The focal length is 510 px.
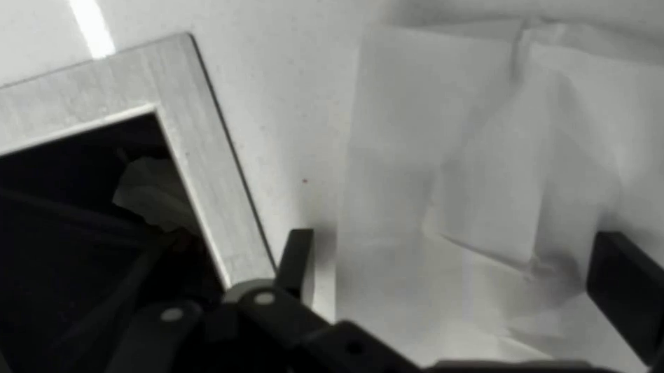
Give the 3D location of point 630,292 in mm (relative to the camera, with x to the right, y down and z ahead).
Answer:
(79, 28, 133)

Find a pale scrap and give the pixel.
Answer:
[154, 194]

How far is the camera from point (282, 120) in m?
0.15

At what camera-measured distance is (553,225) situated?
155 mm

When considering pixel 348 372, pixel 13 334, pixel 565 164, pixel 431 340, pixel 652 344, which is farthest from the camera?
pixel 13 334

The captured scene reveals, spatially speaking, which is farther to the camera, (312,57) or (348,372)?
(312,57)

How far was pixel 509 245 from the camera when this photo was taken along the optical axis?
0.511ft

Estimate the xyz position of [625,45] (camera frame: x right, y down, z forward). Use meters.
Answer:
(0.083, -0.040, 0.143)

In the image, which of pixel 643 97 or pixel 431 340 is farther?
pixel 431 340

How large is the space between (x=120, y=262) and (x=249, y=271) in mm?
369

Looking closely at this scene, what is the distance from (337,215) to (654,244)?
3.93 inches

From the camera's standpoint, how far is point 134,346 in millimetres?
99

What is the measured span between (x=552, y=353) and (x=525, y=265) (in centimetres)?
3.6

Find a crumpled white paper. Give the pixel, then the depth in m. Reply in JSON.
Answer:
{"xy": [463, 115], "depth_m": 0.148}

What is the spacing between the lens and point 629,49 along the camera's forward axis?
0.14 meters

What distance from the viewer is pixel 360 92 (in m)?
0.15

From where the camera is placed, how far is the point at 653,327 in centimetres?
12.4

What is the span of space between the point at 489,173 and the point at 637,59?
0.168 ft

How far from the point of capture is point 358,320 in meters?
0.17
